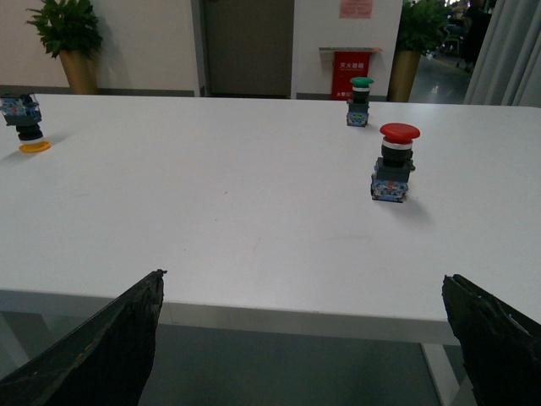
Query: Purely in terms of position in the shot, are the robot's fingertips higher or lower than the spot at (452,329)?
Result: higher
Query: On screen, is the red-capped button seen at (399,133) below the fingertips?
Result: no
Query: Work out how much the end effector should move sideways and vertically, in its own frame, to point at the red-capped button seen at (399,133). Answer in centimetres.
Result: 11.9 centimetres right and 3.3 centimetres down
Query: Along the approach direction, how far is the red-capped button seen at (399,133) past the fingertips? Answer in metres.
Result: 0.249 metres
